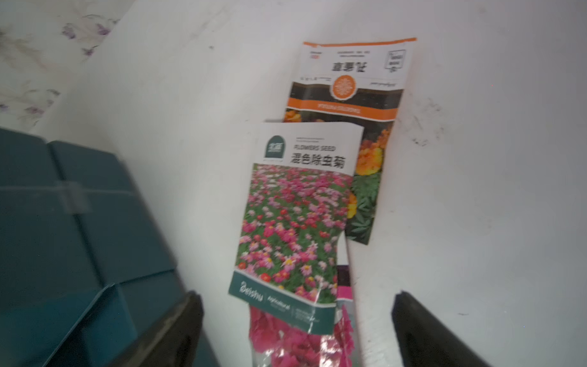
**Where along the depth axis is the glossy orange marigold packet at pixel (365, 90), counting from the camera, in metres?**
0.202 m

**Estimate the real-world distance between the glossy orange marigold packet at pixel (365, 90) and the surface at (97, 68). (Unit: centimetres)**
46.8 cm

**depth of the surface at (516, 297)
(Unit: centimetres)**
15.1 cm

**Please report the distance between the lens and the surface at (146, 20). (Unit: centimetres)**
34.2 cm

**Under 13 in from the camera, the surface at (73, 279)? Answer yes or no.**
Yes

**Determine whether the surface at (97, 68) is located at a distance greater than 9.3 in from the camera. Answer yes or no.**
Yes

